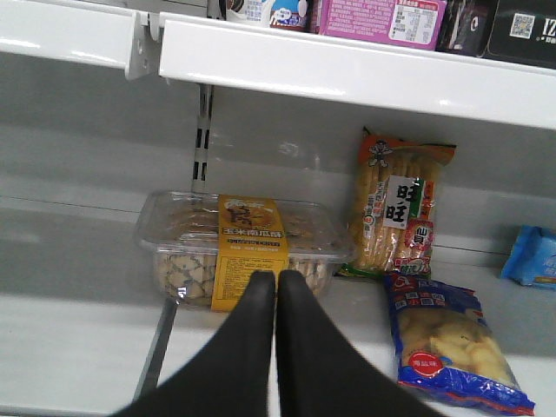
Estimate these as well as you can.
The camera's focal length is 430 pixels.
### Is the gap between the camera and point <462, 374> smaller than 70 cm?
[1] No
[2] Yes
2

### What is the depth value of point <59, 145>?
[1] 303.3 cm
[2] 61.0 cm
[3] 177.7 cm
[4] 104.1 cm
2

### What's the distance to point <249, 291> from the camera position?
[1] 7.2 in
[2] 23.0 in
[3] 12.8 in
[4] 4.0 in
4

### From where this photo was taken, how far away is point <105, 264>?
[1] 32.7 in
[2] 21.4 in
2

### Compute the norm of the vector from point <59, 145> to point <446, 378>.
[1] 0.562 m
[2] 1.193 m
1

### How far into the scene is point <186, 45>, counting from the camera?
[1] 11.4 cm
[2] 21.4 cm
2

